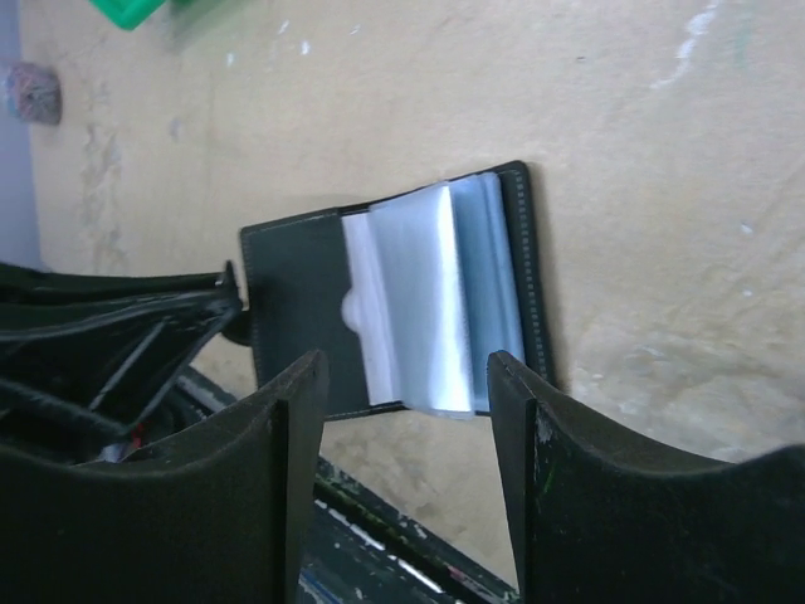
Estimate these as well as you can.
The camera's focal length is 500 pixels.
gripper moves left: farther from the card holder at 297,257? no
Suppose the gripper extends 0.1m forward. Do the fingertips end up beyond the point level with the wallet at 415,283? yes
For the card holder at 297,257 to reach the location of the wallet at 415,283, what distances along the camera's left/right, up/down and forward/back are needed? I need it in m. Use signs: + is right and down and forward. [+0.060, +0.015, -0.036]
